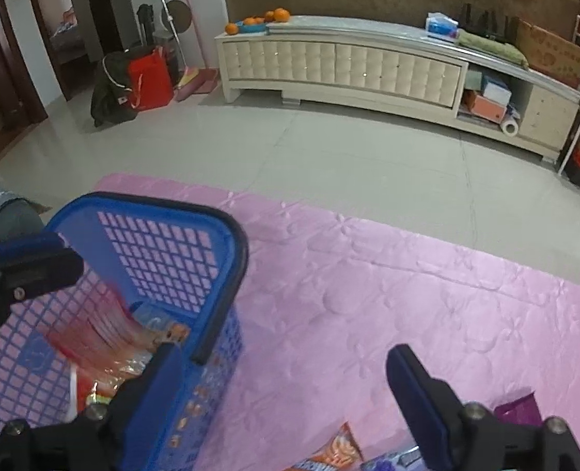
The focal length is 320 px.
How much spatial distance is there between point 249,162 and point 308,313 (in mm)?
962

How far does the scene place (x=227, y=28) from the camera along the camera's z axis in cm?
124.2

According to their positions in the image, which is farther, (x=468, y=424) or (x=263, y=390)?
(x=263, y=390)

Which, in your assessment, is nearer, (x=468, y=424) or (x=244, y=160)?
(x=468, y=424)

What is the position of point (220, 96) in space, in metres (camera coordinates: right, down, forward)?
(-0.376, -0.771, 1.586)

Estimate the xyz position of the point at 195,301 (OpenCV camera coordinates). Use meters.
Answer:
(-0.082, 0.056, 0.261)

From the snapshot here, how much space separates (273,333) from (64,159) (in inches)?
68.52

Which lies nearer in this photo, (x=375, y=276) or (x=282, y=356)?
(x=282, y=356)

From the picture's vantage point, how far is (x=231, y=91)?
4.855ft

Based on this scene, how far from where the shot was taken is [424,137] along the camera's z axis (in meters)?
1.23

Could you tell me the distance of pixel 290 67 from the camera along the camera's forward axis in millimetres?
1287

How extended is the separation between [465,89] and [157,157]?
1.39 metres

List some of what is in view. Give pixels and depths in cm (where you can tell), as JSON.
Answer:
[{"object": "red packet", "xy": [97, 325]}, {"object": "blue plastic basket", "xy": [159, 204], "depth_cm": 19.9}, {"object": "purple pack", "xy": [391, 467], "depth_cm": 17.0}, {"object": "dark purple packet", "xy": [518, 410], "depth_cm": 18.8}, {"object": "pink tablecloth", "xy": [386, 284], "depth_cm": 29.4}]

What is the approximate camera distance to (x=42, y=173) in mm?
1344

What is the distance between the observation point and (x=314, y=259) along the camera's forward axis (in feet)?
1.04

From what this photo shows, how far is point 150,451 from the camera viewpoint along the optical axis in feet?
0.22

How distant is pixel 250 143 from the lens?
124.4 centimetres

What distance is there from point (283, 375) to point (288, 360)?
0.01m
